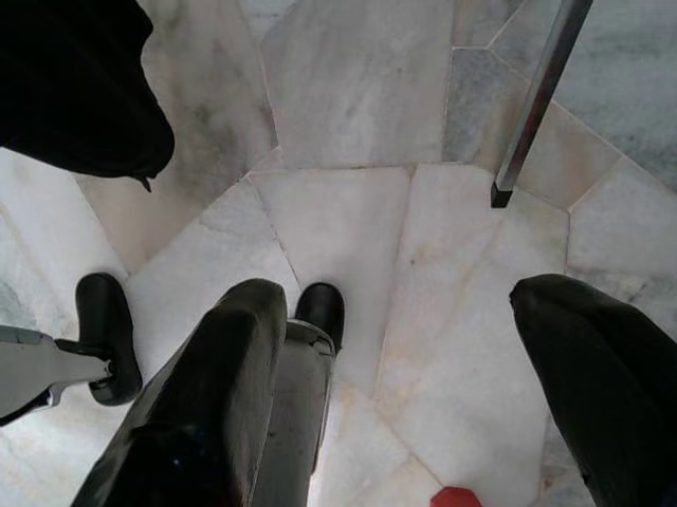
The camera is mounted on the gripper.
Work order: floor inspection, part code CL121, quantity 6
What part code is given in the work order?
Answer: The part code in the work order is CL121.
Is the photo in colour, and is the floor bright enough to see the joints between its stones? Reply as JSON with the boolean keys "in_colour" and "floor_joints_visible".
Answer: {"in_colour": true, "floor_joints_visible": true}
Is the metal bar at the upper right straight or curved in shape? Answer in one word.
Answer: Straight
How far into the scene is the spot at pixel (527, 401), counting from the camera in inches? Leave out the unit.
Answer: 24.3
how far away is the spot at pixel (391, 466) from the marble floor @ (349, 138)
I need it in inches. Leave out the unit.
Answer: 19.1
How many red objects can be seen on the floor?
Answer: There is one red object, at the bottom edge of the photo.
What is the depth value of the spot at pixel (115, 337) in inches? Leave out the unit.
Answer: 23.7
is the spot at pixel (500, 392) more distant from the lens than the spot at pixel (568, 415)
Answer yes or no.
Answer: Yes.
